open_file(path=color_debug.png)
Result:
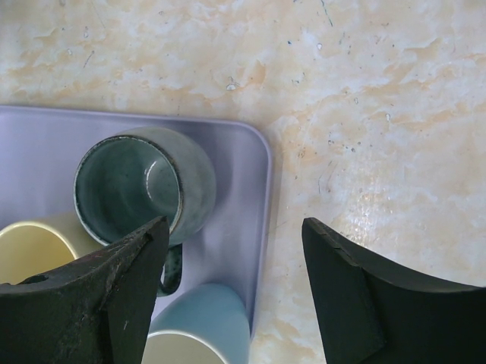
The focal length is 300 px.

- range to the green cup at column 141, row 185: 10.8 inches
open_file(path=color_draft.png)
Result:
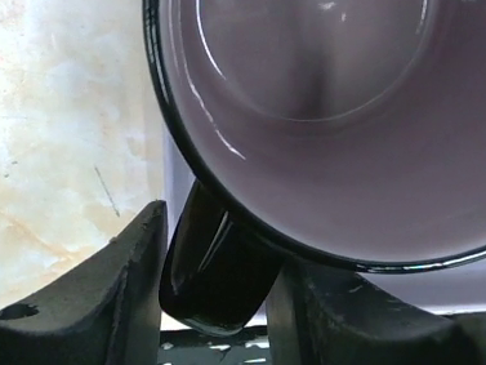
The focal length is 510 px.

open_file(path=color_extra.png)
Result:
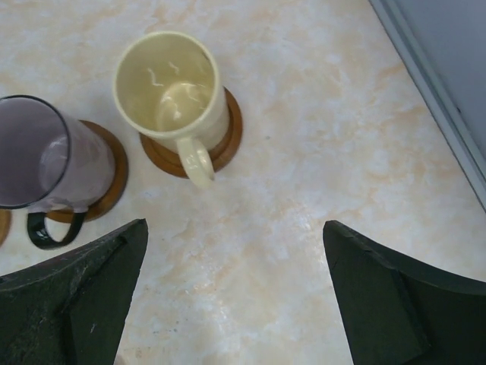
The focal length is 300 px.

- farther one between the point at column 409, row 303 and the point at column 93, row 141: The point at column 93, row 141
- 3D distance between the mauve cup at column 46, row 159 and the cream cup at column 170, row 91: 5.8 inches
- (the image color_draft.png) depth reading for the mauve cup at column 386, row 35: 6.2 inches
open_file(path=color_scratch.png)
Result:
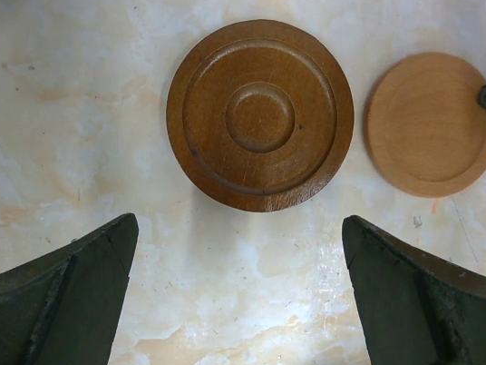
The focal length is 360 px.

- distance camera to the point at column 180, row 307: 8.5 inches
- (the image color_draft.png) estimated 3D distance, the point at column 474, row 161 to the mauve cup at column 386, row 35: 2.5 inches
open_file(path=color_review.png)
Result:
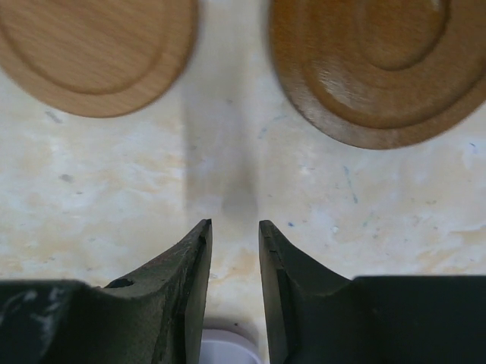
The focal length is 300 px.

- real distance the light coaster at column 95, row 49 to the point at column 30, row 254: 4.9 inches
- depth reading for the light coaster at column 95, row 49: 4.9 inches
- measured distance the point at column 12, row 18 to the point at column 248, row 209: 5.2 inches
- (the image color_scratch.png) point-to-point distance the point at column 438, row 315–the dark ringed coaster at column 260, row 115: 6.0 inches
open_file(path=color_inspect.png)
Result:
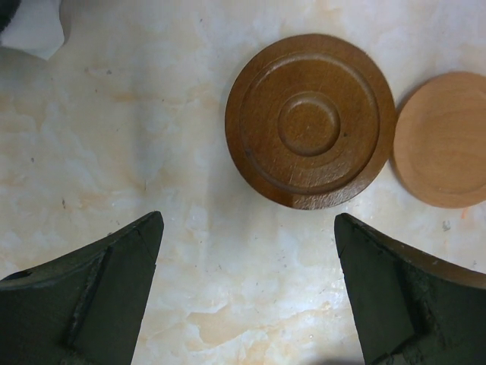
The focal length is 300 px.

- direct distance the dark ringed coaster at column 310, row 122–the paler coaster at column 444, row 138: 3.5 inches
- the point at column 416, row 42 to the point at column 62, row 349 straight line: 9.4 inches
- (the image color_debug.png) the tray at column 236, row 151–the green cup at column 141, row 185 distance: 3.7 inches
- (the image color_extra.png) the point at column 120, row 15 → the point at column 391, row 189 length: 14.0 inches
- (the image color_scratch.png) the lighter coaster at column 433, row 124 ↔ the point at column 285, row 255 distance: 4.8 inches
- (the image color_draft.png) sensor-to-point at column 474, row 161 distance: 4.4 inches
